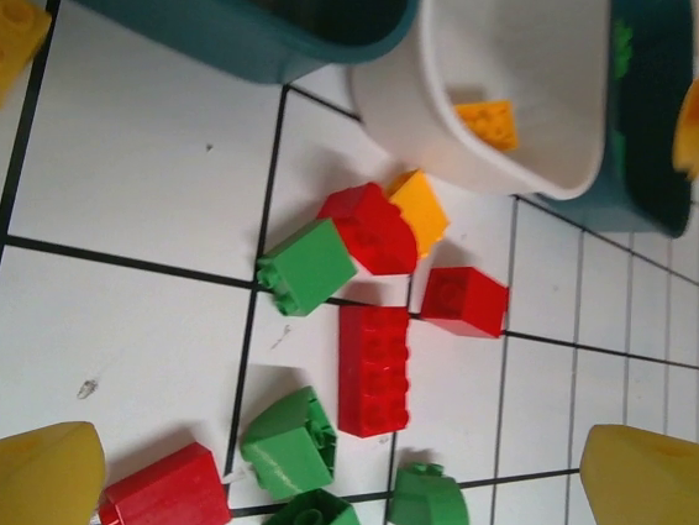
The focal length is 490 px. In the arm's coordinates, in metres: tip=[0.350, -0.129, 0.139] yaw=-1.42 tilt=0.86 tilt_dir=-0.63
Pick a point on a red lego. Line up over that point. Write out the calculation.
Red lego: at (168, 507)
Spot straight below the gripper: (136, 382)
Offset right in the picture ≈ 0.009 m
Offset up in the picture ≈ -0.046 m
Picture right, in the arm's axes = (cos(yaw), sin(yaw)) = (cos(-1.42), sin(-1.42)) = (0.150, -0.989)
Picture up, in the arm's axes = (-sin(yaw), cos(yaw)) = (0.989, 0.150)
Move = offset right × picture right + offset up × picture up = 0.009 × (0.150, -0.989) + (-0.046) × (0.989, 0.150) = (-0.044, -0.016) m
Target = tip + move = (0.350, -0.129) + (-0.044, -0.016) = (0.306, -0.145) m
Distance to move = √((-0.044)² + (-0.016)²) = 0.047 m
Lined up before moving (within 0.02 m)? 0.047 ≥ 0.02, so no
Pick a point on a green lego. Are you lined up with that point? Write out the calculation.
Green lego: at (310, 266)
Spot straight below the gripper: (136, 382)
Offset right in the picture ≈ 0.069 m
Offset up in the picture ≈ 0.049 m
Picture right, in the arm's axes = (cos(yaw), sin(yaw)) = (cos(-1.42), sin(-1.42)) = (0.150, -0.989)
Picture up, in the arm's axes = (-sin(yaw), cos(yaw)) = (0.989, 0.150)
Move = offset right × picture right + offset up × picture up = 0.069 × (0.150, -0.989) + 0.049 × (0.989, 0.150) = (0.059, -0.061) m
Target = tip + move = (0.350, -0.129) + (0.059, -0.061) = (0.409, -0.190) m
Distance to move = √(0.059² + (-0.061)²) = 0.085 m
Lined up (within 0.02 m)? 0.085 ≥ 0.02, so no
